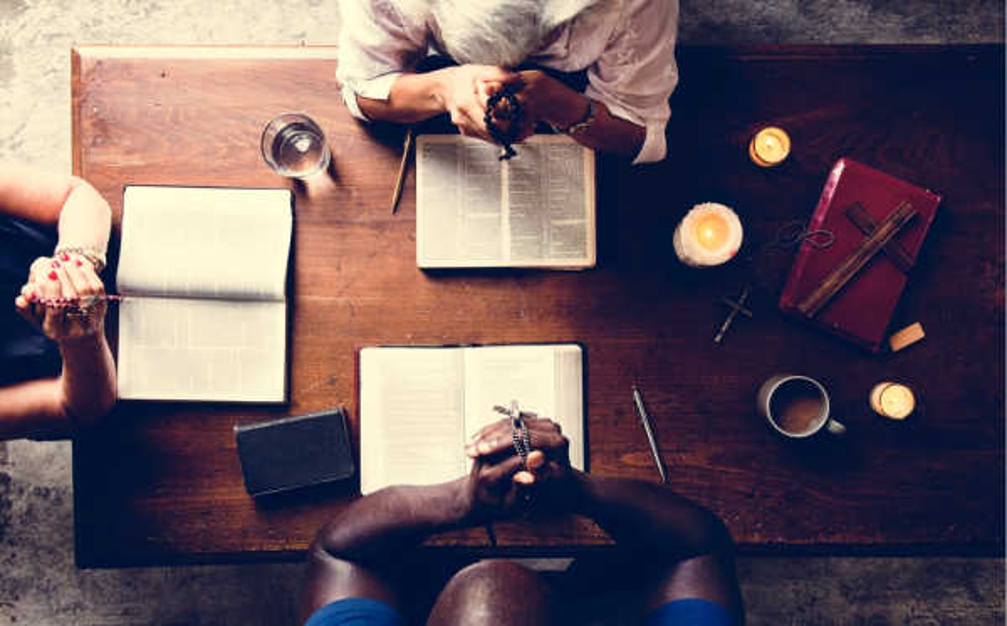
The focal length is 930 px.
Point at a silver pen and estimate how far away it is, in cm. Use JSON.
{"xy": [648, 433], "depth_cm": 130.4}
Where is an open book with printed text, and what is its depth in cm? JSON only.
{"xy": [457, 405], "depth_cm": 128.6}
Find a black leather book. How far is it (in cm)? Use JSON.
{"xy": [296, 452], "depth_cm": 127.9}
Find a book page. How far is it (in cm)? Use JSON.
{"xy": [205, 242], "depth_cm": 128.4}
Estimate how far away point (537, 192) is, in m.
1.309
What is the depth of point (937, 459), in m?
1.307
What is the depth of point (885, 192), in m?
1.302
